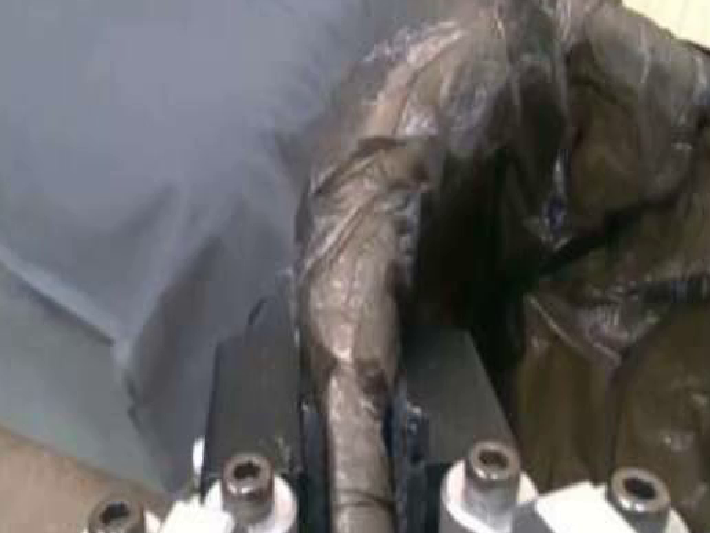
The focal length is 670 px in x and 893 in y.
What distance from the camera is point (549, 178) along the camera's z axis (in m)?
0.20

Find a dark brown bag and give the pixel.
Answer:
[674, 252]

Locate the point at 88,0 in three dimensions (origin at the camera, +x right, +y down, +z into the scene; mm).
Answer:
(-230, -172, 567)

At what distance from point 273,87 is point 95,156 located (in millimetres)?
141

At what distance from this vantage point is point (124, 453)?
59.8cm

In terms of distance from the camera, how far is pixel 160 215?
41.1 centimetres

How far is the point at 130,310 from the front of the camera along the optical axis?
405 mm

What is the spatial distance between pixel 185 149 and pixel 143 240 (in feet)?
0.18

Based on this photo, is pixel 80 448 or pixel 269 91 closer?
pixel 269 91

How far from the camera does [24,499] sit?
0.60m

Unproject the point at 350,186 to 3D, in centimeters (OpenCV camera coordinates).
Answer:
(-0.1, -1.3, 14.8)

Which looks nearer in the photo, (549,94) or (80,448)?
(549,94)

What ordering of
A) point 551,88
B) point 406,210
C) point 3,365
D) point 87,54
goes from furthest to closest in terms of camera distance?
point 3,365 > point 87,54 > point 551,88 > point 406,210

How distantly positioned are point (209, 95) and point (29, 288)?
15.9 cm

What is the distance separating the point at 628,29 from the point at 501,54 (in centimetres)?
4.4

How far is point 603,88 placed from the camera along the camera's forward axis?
197mm

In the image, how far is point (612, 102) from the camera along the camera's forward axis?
198mm

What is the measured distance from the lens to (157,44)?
1.701 ft
